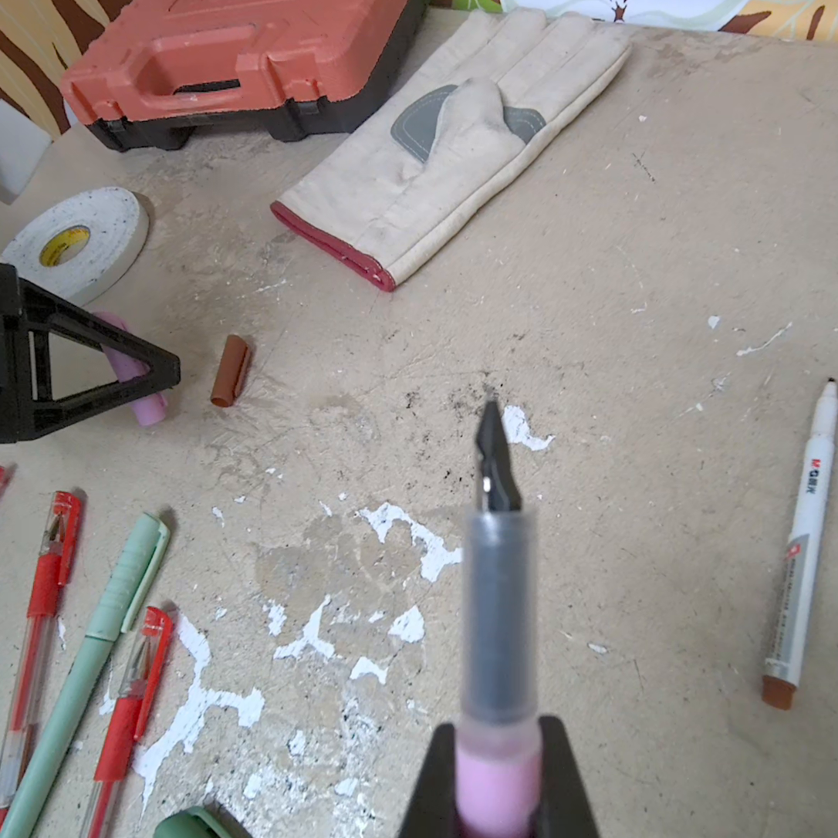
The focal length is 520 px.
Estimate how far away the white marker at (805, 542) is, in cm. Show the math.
Actual size ≈ 12.9 cm
Edge pixels: (776, 707), (834, 379)
Size in pixels = √((834 - 776)² + (707 - 379)²) = 333 px
Distance from the camera = focal length · actual size / size in pixels = 520 · 12.9 / 333 = 20.1 cm
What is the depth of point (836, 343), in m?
0.24
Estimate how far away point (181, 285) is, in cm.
35.5
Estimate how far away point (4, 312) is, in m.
0.21
